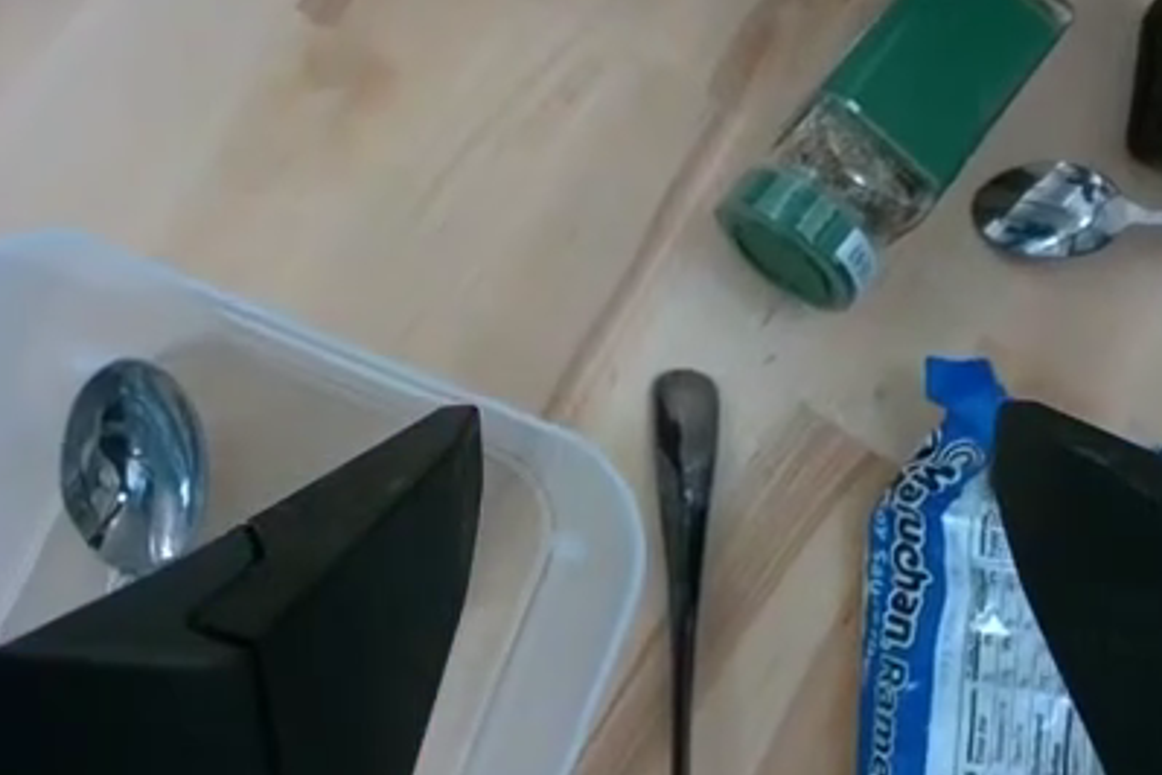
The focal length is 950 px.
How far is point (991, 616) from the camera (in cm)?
22.7
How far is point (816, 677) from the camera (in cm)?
26.0
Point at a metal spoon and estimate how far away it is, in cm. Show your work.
Location: (123, 458)
Endpoints: (59, 470), (202, 470)
Size in the image = 202 - 59 = 143 px
Physical size ≈ 3.1 cm
Distance from the camera = focal length × physical size / size in the image = 950 × 3.1 / 143 = 20.6 cm
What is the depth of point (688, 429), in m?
0.26
